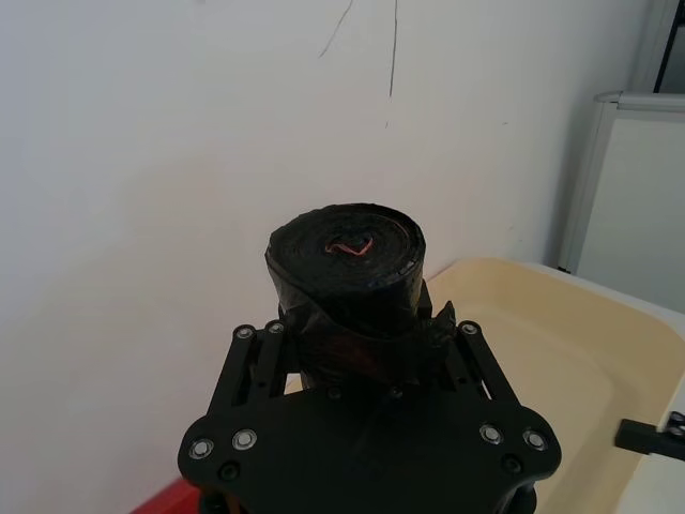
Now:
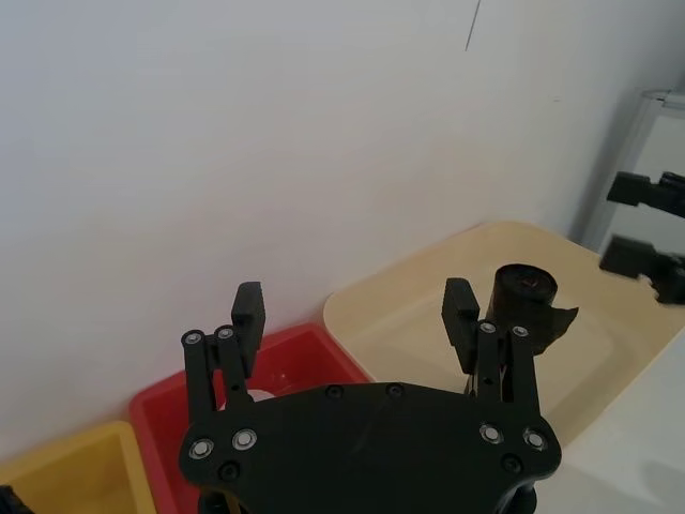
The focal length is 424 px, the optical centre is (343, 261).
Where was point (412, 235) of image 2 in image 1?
hidden
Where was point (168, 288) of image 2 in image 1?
[70, 443]
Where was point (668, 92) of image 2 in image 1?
[620, 93]
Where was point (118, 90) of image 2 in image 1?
out of view
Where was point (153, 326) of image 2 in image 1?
[60, 490]
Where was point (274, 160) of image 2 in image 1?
[178, 267]
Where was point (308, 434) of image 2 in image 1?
on the gripper
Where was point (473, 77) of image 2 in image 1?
[406, 121]
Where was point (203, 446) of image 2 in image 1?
on the gripper
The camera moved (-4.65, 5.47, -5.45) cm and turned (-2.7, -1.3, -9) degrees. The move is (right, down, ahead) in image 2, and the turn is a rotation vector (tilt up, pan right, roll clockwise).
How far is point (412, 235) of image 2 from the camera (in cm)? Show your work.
Same point in image 1: hidden, so can't triangulate
Depth by eye ≈ 49.5 cm
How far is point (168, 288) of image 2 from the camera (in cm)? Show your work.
Same point in image 1: (70, 443)
Lens distortion: small
Corrected for the turn = (70, 443) rotated by (2.7, 1.3, 9) degrees = (65, 375)
Disparity in x = 65 - 168 = -103 px
Pixels from centre = 65 - 343 = -278 px
Depth = (focal length × move right - pixels from centre × move ahead) / disparity = (424 × (-4.65) - (-278) × (-5.45)) / (-103) = (-1971.6 - 1515.1) / (-103) = -3486.7 / (-103) = 33.9 cm
